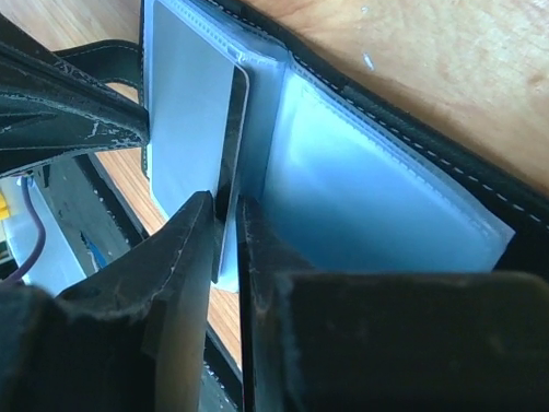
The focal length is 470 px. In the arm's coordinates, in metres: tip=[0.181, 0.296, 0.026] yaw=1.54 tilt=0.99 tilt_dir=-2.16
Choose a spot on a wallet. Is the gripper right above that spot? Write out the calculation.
Wallet: at (275, 133)
Where the gripper would land: (253, 191)
Error right in the picture ≈ 0.018 m
Error up in the picture ≈ 0.029 m
Picture right, in the arm's axes = (cos(yaw), sin(yaw)) = (cos(1.54), sin(1.54)) = (0.031, 1.000)
Picture up, in the arm's axes = (-sin(yaw), cos(yaw)) = (-1.000, 0.031)
Move = error right × picture right + error up × picture up = 0.018 × (0.031, 1.000) + 0.029 × (-1.000, 0.031) = (-0.028, 0.019) m
Target = tip + move = (0.181, 0.296) + (-0.028, 0.019) = (0.153, 0.315) m
Distance to move = √((-0.028)² + 0.019²) = 0.034 m
Lined up (within 0.02 m)? 0.034 ≥ 0.02, so no
